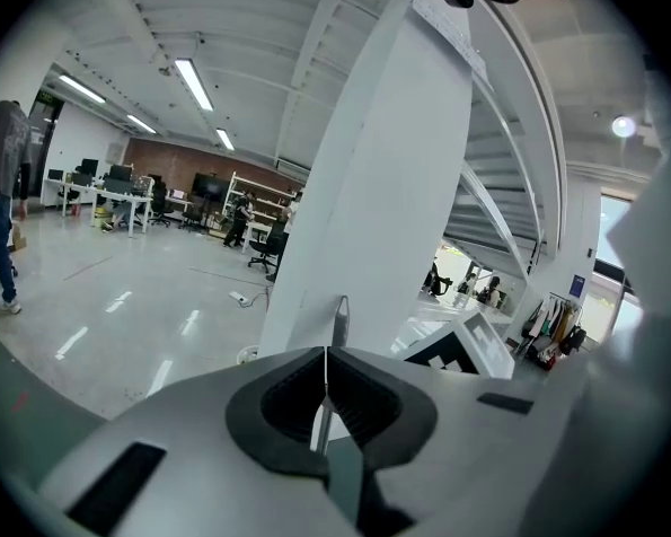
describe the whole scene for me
It's a wide fisheye view of a bright open office with a shiny pale floor, desks with monitors, and several people around the room. A big white column stands just beyond the dark gripper jaws in the foreground. On the right there's a rack of hanging clothes near some windows, with a curved white structure overhead.
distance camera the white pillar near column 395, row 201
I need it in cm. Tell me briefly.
It's about 22.0 cm away.
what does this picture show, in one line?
A gripper camera's view of an open-plan office with a large white column in the middle, desks to the left and a clothes rack to the right.
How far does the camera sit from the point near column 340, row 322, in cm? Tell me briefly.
Looks like 22.0 cm.
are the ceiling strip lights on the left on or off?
On
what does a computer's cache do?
It keeps frequently used data in fast storage so it can be fetched more quickly.
